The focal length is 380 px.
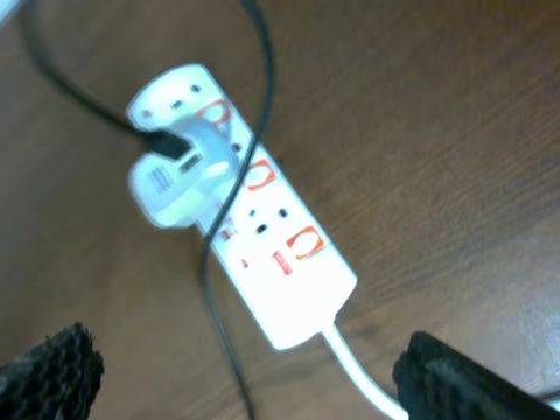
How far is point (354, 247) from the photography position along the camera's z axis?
0.840ft

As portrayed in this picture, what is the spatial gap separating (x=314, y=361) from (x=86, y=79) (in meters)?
0.298

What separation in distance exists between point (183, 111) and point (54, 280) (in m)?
0.187

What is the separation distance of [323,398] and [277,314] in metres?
0.068

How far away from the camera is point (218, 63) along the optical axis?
0.291 meters

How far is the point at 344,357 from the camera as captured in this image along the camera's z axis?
23.6 cm

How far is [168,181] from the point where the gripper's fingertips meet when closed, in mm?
152

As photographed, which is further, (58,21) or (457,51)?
(58,21)

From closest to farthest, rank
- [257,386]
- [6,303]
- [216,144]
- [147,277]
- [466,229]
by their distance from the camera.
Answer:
[216,144], [466,229], [257,386], [147,277], [6,303]

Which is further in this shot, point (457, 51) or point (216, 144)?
point (457, 51)

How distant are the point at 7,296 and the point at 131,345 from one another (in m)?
0.136

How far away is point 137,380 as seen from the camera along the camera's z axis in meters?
0.284

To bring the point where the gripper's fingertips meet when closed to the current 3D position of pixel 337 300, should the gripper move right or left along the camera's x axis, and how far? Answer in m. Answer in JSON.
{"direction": "right", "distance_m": 0.042}

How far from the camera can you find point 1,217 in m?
0.331

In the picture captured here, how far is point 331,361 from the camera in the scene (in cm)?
25.4

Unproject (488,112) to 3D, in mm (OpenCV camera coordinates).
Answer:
(129, -61, 245)

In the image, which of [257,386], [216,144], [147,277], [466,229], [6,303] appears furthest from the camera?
[6,303]

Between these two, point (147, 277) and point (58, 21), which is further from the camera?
point (58, 21)

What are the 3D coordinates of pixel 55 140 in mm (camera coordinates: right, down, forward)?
(-202, -62, 324)

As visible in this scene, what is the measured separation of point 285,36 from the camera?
11.05 inches

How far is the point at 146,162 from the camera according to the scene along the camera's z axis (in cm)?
22.9

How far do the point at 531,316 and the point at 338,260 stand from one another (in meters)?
0.115

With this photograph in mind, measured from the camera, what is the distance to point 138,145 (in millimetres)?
303

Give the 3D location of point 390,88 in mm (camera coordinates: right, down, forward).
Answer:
(73, -82, 259)

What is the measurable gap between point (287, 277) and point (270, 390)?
87mm

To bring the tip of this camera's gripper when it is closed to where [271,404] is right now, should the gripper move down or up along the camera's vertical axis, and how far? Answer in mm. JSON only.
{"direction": "down", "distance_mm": 99}

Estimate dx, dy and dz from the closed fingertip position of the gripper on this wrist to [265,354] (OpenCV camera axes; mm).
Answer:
(-3, 66, 170)
